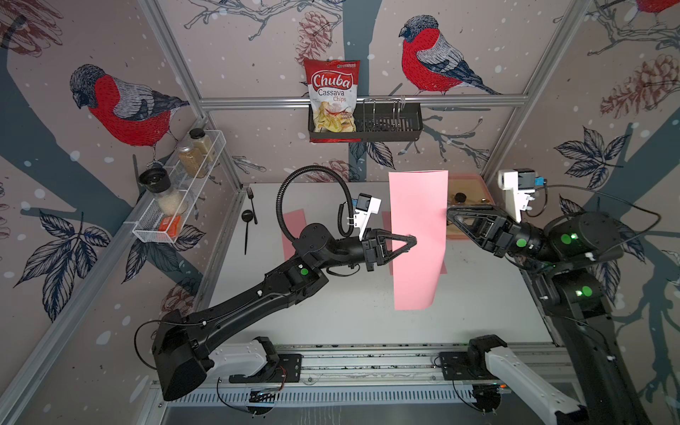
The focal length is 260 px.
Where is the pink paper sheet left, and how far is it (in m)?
(292, 221), 1.103 m
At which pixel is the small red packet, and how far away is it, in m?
(171, 225), 0.645 m
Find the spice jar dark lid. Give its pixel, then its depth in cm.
(203, 144), 82.3 cm
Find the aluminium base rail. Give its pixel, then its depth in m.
(357, 366), 0.763 m
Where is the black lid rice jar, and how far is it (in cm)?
(171, 203), 68.9 cm
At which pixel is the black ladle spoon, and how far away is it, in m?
(247, 216), 1.109 m
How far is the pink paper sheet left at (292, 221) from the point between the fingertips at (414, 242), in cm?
69.2
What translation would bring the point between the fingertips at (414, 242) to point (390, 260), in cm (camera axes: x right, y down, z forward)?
-5.1, 3.6, -0.4
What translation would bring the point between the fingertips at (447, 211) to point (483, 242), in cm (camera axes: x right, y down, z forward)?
5.1, 5.3, -3.2
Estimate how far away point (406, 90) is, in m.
0.96
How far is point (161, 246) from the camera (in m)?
0.79
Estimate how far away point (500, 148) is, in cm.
109.8
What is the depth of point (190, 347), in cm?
39.4
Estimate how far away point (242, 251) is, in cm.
100.0
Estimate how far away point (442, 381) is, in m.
0.72
